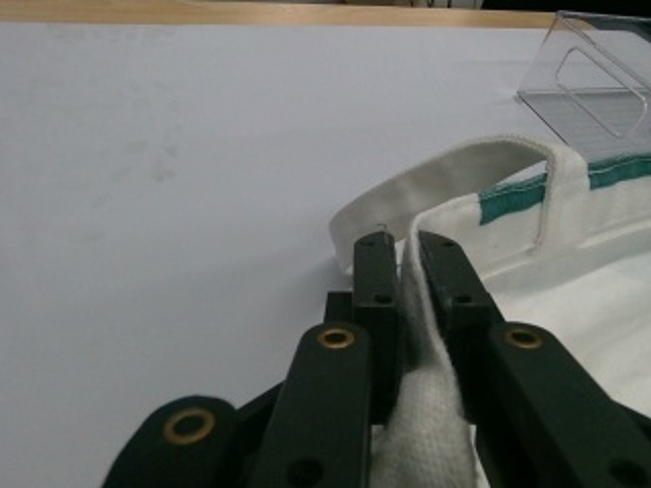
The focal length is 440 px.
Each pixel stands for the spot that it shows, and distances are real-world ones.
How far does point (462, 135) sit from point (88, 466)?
12.20 inches

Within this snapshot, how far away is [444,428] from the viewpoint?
2.85 inches

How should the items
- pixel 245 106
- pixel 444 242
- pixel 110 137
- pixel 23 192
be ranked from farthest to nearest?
pixel 245 106 > pixel 110 137 > pixel 23 192 > pixel 444 242

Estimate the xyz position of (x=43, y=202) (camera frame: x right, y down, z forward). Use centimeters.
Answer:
(-14.3, -2.1, 23.4)

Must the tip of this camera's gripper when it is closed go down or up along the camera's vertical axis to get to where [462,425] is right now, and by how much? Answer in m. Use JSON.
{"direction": "down", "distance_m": 0.023}

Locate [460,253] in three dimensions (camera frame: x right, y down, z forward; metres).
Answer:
(0.031, 0.002, 0.100)

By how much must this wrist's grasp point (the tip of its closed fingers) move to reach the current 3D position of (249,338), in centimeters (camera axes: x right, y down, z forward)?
(-5.2, 3.5, 9.1)

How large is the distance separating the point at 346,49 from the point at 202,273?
0.273 metres

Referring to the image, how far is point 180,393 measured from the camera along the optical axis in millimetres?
184

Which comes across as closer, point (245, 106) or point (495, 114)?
point (245, 106)

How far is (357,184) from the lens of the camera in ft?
0.927

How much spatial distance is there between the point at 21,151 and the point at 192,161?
0.293 ft

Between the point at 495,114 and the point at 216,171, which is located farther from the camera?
the point at 495,114

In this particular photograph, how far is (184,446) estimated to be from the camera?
0.054 metres

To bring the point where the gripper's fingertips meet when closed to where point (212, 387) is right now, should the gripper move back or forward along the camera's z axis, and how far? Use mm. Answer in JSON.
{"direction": "forward", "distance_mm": 74}

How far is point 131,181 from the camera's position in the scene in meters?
0.253

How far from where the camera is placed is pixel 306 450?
0.169 feet

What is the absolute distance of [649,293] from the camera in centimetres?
22.4

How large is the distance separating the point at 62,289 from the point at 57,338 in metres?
0.025

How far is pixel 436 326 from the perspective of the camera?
0.280 feet

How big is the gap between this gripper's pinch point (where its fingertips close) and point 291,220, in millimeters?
147

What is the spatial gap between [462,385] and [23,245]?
0.218 meters

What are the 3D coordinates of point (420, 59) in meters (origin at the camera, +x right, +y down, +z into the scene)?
(0.090, -0.175, 0.413)

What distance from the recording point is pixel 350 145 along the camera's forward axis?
30.7 centimetres

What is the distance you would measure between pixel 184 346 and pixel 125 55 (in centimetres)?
24.2

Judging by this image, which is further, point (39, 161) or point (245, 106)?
point (245, 106)

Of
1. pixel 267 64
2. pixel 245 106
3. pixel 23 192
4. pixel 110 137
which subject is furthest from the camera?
pixel 267 64
